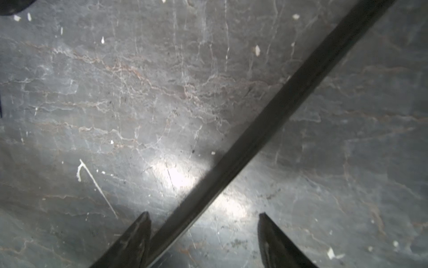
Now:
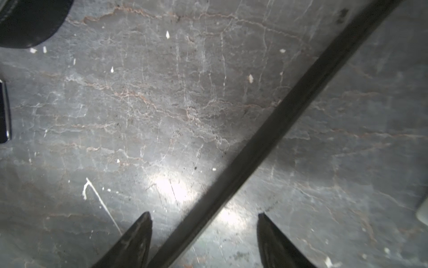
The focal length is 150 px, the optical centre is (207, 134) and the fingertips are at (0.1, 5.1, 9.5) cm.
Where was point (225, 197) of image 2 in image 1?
[218, 187]
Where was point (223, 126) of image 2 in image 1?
[224, 105]
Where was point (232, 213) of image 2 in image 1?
[231, 200]
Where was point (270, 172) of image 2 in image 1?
[273, 157]
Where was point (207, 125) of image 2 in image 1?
[207, 104]
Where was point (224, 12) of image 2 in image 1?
out of view
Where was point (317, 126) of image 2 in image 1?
[330, 106]
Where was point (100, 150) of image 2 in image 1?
[92, 130]
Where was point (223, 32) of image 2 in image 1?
out of view
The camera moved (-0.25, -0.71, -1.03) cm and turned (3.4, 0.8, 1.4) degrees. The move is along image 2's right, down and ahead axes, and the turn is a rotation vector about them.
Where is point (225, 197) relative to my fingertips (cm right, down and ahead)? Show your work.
In image 1: (218, 187)
Lens distortion: small
Corrected for the turn = (218, 187) rotated by (-3.4, -0.8, -1.4) degrees = (218, 197)
Parallax in x = 218 - 225 = -7 px, too small to triangulate
Estimated depth ≈ 13.2 cm
Right of the camera ≈ 1.6 cm
Down from the camera ≈ 5.2 cm
Offset = (right, down, depth) - fingertips = (1.6, 5.2, 13.2) - (0.1, 5.1, 9.5) = (1.5, 0.1, 3.7) cm
Between the fingers? no
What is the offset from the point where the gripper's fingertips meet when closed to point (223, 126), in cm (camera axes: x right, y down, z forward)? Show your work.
In image 1: (224, 105)
Lens distortion: small, but non-square pixels can throw off triangulation
Estimated depth ≈ 12.1 cm
Right of the camera = (x - centre x) × depth / focal length = (223 - 207) × 12.1 / 150 = 1.3 cm
Down from the camera = (y - centre y) × depth / focal length = (126 - 134) × 12.1 / 150 = -0.6 cm
Offset = (right, down, depth) - fingertips = (1.3, -0.6, 12.1) - (0.1, 5.1, 9.5) = (1.2, -5.7, 2.6) cm
Between the fingers? no
